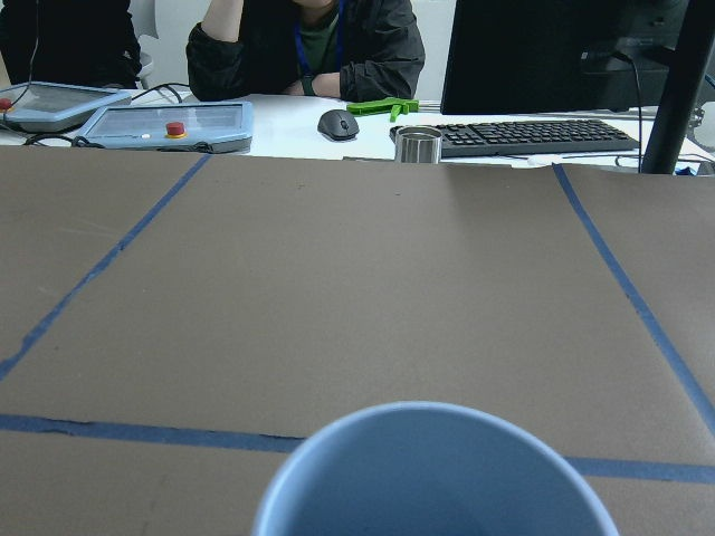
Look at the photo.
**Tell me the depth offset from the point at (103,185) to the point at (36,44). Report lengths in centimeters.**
The gap is 88.7 cm.

